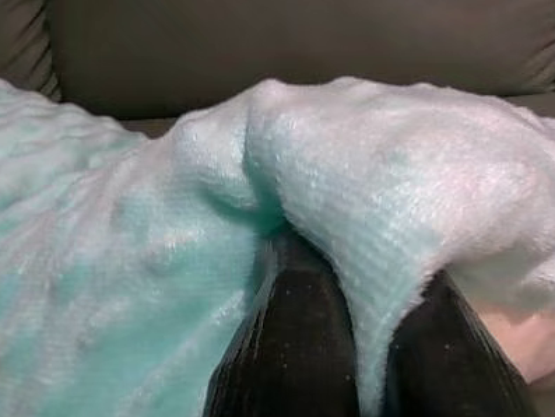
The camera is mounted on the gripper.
Give me the depth of point 411,336. Report lengths in millimeters. Leave out the unit.
64
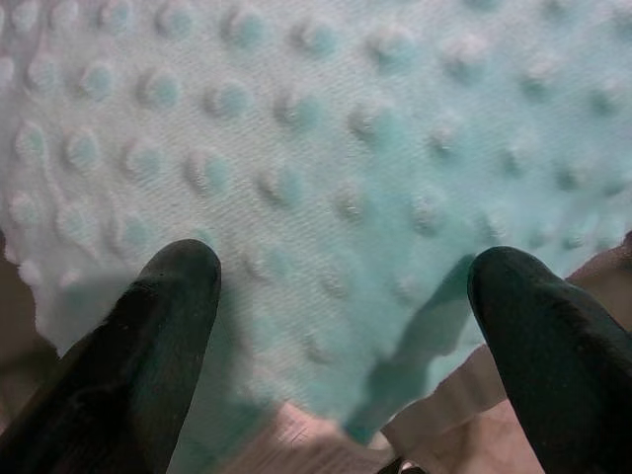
Give me the depth of point 384,286. Report lengths in millimeters. Leave out the unit.
110
